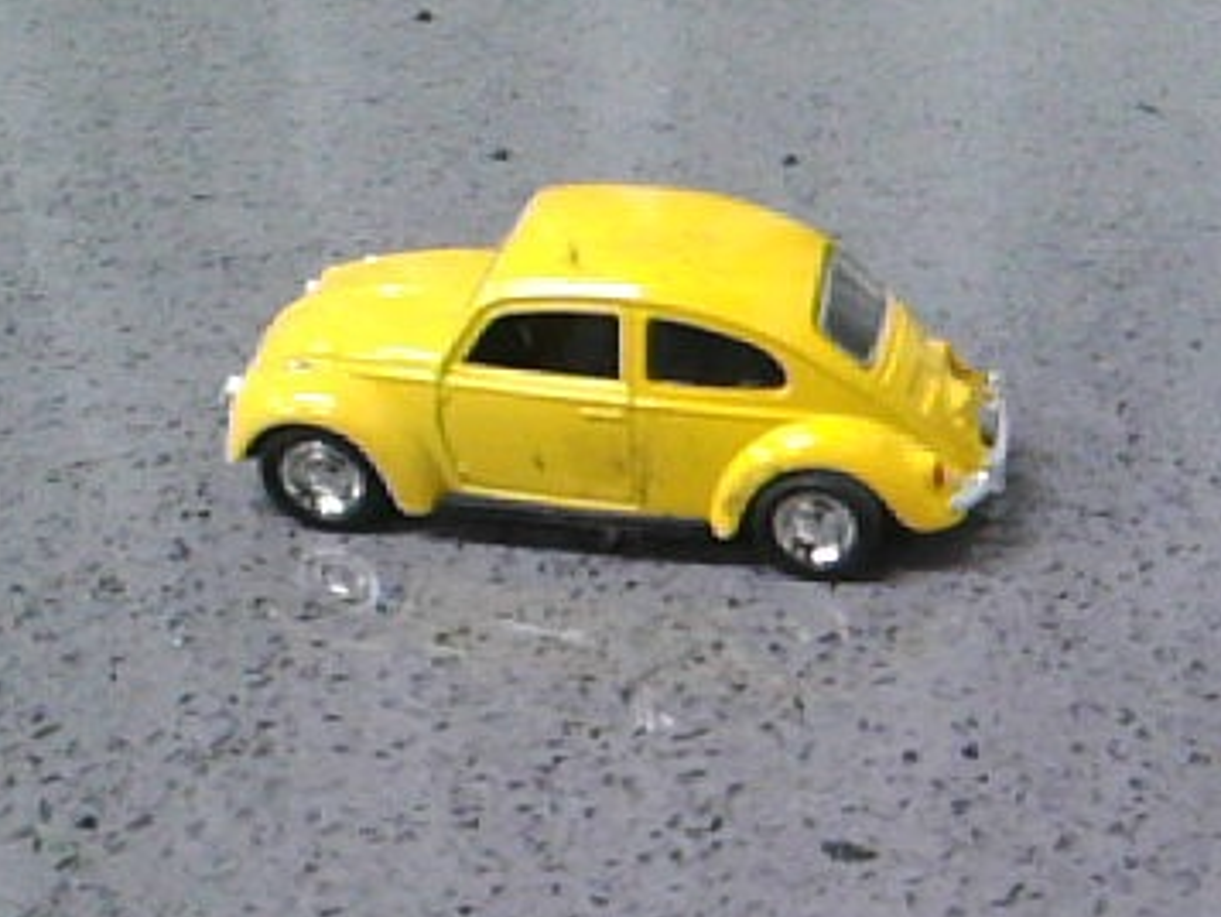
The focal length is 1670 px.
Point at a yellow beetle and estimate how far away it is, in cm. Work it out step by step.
Position in the image: (620, 381)
Endpoints: (263, 332), (1008, 409)
Apparent size = √((1008 − 263)² + (409 − 332)²) = 749 px
Physical size ≈ 10.7 cm
Depth = focal length × physical size / apparent size = 1670 × 10.7 / 749 = 23.9 cm
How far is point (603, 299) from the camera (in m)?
0.219
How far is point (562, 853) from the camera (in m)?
0.190
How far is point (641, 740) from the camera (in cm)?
20.6
